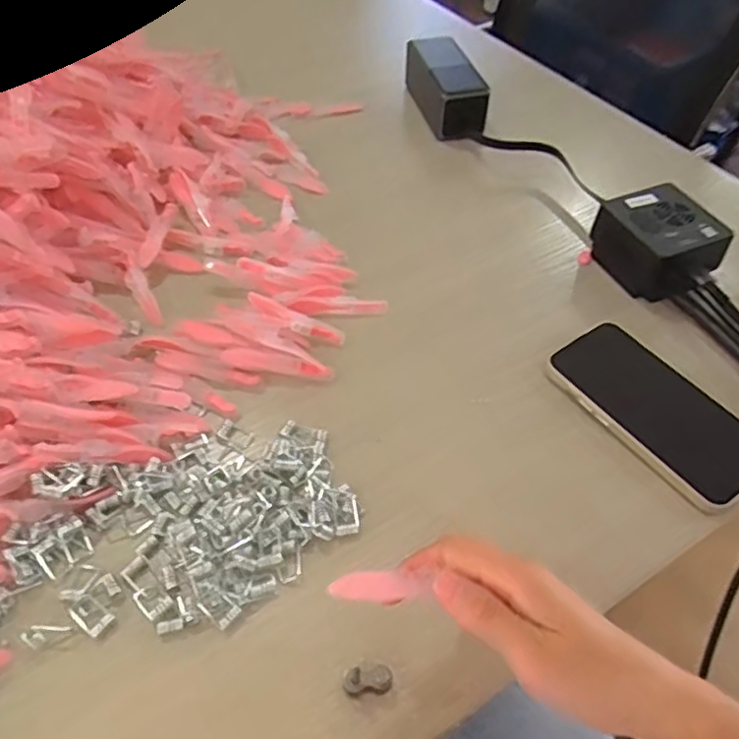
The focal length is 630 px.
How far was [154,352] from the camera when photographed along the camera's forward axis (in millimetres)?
457

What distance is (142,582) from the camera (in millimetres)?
356

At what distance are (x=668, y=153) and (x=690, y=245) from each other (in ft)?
0.793

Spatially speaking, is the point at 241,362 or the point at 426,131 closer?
the point at 241,362

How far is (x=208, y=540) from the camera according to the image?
1.182ft

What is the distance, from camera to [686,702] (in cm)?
26.1

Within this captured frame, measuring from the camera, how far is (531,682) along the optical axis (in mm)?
260

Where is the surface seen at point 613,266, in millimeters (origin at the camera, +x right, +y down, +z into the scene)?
(197, -83, 511)

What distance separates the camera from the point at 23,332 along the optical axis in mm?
431

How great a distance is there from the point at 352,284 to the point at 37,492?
262mm

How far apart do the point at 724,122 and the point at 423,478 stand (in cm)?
184.4

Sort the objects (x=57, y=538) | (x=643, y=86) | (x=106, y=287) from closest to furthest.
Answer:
1. (x=57, y=538)
2. (x=106, y=287)
3. (x=643, y=86)

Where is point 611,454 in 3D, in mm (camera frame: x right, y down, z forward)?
(159, 56, 415)

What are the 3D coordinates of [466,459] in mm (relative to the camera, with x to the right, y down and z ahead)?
(63, 59, 414)

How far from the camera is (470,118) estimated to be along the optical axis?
622mm

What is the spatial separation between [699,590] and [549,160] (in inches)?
25.86

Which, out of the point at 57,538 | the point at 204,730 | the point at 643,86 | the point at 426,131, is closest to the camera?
the point at 204,730

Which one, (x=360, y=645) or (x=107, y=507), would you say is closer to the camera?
(x=360, y=645)

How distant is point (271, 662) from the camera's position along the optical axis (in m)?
0.331

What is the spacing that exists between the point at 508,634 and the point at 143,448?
24.8 centimetres

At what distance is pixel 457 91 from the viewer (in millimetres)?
617

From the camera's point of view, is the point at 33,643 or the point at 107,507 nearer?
the point at 33,643

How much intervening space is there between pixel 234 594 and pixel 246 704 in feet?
0.179
